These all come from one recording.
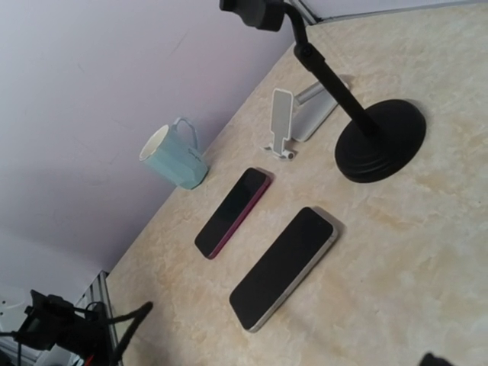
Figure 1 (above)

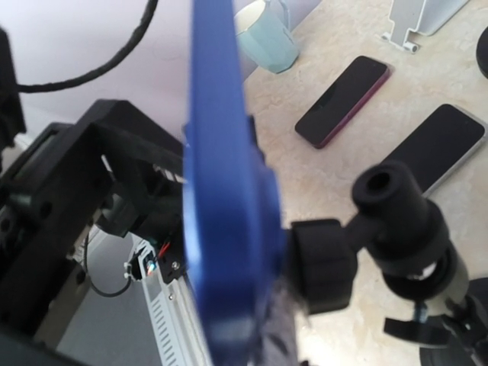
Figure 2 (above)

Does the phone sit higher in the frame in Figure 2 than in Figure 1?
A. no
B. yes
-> B
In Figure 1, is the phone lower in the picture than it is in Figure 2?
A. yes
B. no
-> A
